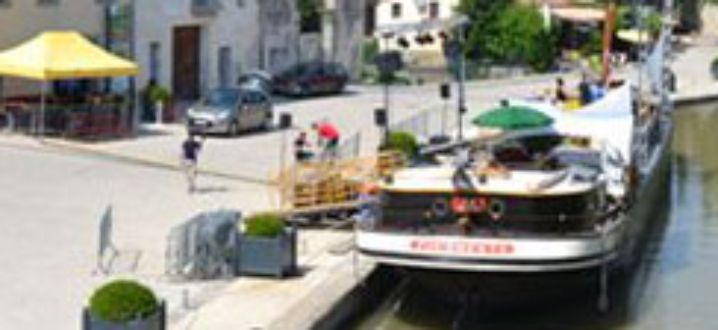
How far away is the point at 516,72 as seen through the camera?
63.6m

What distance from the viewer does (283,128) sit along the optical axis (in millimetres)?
39761

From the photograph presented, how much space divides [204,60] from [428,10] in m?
26.0

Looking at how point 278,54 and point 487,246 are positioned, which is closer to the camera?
point 487,246

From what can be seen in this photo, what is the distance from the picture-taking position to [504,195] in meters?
21.7

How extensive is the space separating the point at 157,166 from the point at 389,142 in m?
5.01

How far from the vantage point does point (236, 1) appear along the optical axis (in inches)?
1895

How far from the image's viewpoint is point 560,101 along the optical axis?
42235mm

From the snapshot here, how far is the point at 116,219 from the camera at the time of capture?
26900mm

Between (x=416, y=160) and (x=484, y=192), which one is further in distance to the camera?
(x=416, y=160)

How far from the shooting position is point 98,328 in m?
17.5

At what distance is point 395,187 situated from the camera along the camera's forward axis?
73.3 feet

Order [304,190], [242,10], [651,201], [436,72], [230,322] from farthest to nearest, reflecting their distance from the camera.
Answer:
[436,72]
[242,10]
[651,201]
[304,190]
[230,322]

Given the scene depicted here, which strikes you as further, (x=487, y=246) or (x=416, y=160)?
(x=416, y=160)

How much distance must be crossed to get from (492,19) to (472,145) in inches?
1408

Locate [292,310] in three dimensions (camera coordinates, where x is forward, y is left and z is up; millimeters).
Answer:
(20627, 847, -1884)

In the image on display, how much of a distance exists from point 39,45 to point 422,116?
34.2 feet

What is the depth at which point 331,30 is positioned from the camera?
5611 centimetres

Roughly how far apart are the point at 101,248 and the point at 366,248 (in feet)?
12.2

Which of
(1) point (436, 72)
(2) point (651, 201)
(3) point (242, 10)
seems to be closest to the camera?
(2) point (651, 201)

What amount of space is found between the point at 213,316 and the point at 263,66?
30.4 metres

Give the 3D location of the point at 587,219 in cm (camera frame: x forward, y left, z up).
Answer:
(2236, -326, -78)

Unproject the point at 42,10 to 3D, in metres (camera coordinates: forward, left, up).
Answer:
(39.49, 7.80, 3.84)
